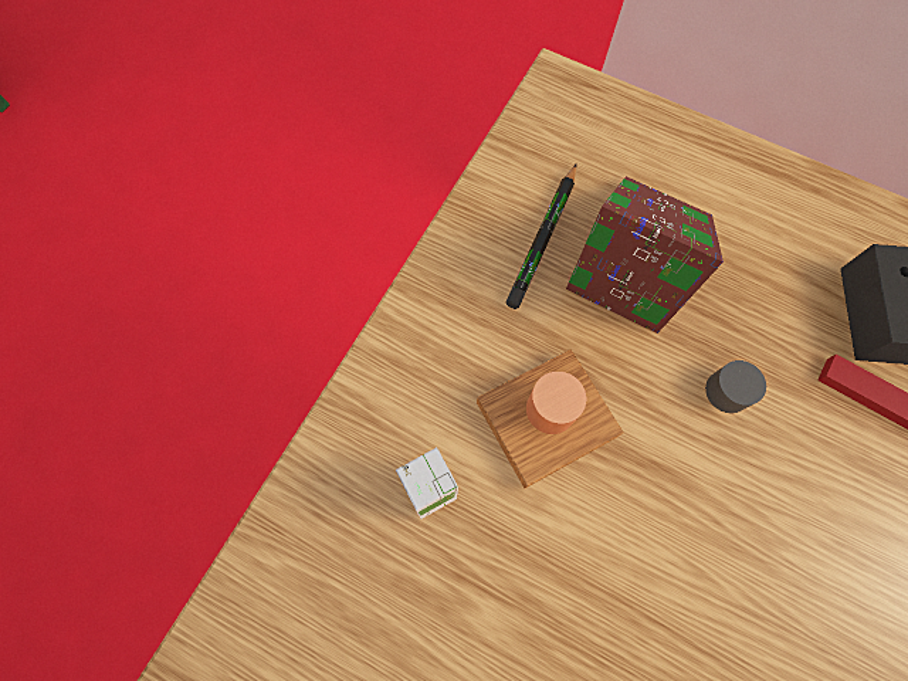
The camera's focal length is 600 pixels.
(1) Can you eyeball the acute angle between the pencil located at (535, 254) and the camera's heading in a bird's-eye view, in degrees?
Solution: 22°
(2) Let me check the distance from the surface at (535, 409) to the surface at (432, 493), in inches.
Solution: 3.0 inches
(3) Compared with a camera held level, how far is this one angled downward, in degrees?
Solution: 70°
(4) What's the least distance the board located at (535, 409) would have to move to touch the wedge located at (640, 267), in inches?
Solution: 1.7 inches
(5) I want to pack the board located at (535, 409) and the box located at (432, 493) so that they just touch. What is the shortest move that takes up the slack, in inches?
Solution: 1.5 inches
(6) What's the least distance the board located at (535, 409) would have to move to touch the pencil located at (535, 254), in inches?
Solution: 1.7 inches
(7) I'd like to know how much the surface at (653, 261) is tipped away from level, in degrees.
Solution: 90°
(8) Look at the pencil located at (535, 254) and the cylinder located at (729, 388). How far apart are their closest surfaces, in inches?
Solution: 5.0 inches
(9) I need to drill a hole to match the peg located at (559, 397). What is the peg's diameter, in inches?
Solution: 1.2 inches
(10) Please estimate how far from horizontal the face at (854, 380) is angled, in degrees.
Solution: 1°
